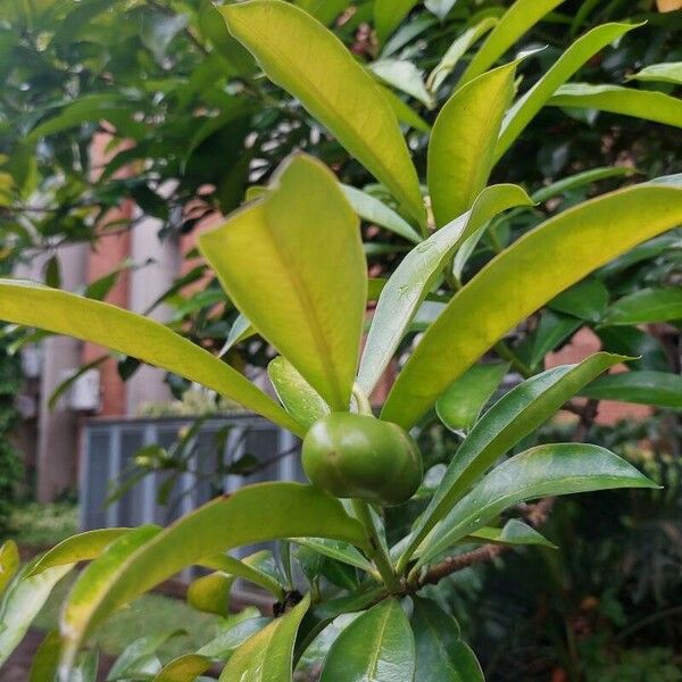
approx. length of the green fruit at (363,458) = 34mm
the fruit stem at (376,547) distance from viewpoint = 363mm
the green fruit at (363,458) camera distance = 306mm
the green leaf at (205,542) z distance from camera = 289mm
